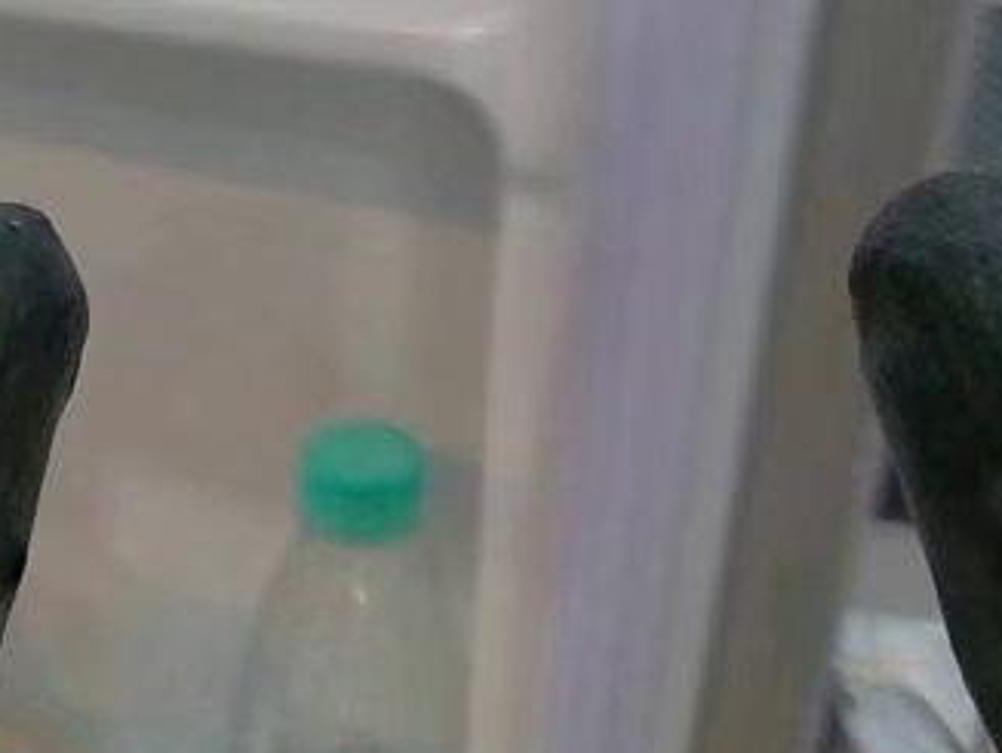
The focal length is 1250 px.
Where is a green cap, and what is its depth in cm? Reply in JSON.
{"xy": [361, 462], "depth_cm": 27.2}
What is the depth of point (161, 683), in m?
0.373
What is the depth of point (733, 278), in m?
0.217
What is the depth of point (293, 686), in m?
0.322
